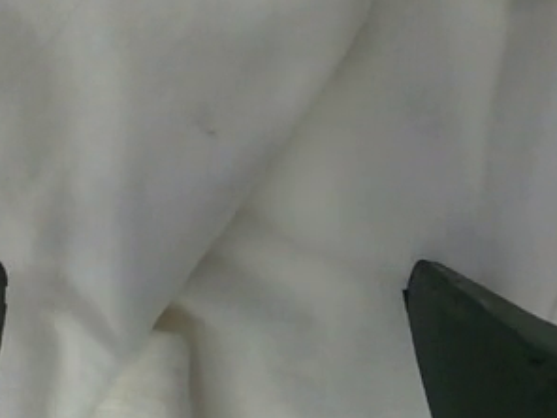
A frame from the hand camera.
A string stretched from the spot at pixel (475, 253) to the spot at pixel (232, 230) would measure 0.052 m.
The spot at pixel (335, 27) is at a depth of 0.146 m.
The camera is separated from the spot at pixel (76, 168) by 0.151 m.
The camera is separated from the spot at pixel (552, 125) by 0.150 m.
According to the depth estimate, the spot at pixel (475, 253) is 0.156 m from the camera.
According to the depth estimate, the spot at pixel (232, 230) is 0.165 m from the camera.
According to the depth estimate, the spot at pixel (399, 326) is 0.162 m from the camera.
